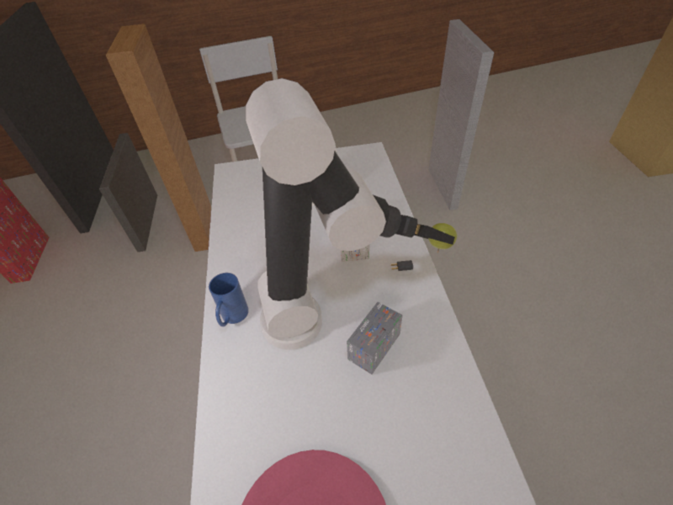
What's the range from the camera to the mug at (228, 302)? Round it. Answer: Approximately 36 in
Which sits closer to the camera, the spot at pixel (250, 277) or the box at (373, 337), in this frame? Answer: The box at (373, 337)
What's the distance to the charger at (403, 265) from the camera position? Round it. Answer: Approximately 41 in
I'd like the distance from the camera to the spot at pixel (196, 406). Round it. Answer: Approximately 71 in
